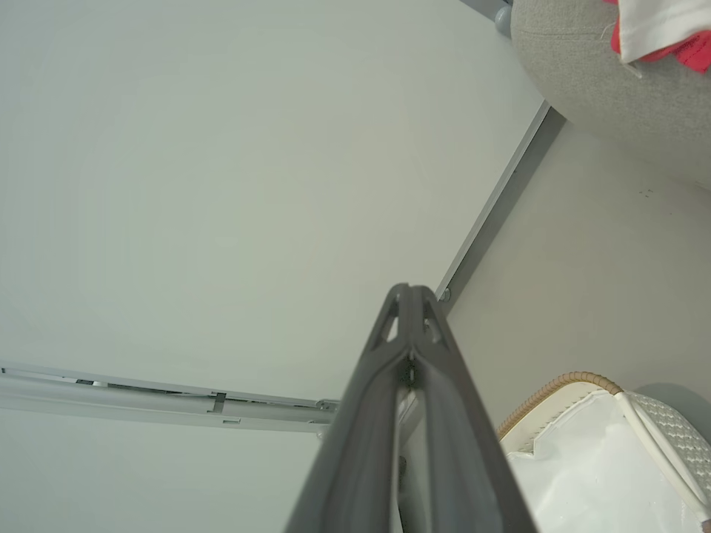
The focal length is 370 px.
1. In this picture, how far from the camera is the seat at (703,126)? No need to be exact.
0.18 m.
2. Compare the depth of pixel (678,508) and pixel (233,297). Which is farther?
Pixel (233,297).
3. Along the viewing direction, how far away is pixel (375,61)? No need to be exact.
0.58 m.
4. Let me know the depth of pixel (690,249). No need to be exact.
0.40 m.
